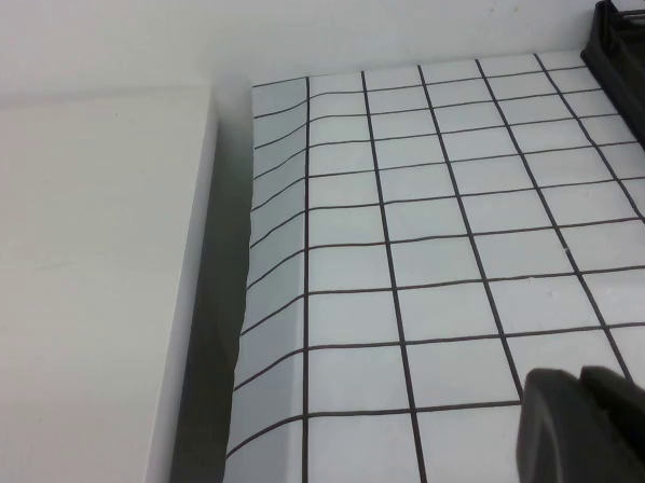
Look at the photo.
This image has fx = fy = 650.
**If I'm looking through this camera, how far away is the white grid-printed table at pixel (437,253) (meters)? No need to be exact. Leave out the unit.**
0.34

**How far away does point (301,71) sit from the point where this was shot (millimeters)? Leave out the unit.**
512

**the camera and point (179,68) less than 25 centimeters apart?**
No

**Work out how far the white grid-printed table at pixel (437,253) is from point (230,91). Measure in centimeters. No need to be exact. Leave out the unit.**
26

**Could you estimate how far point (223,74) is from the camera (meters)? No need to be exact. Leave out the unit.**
0.51

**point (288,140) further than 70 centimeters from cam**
No

